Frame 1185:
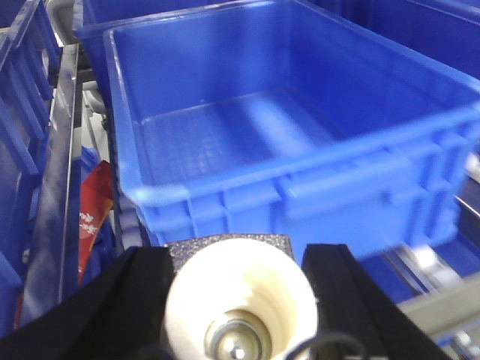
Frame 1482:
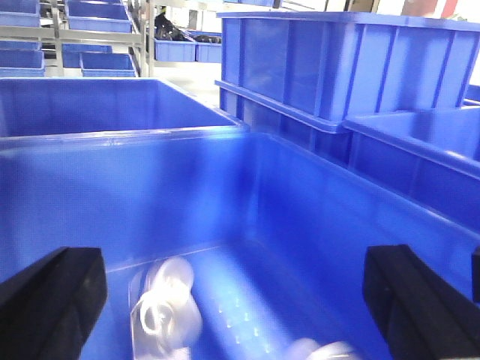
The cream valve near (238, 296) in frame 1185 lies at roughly 11 centimeters from the camera.
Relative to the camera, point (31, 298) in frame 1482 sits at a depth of 9 centimeters.
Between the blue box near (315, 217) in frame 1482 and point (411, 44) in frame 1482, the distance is 35 centimeters.
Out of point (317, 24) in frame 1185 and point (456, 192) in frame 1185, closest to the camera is point (456, 192) in frame 1185.
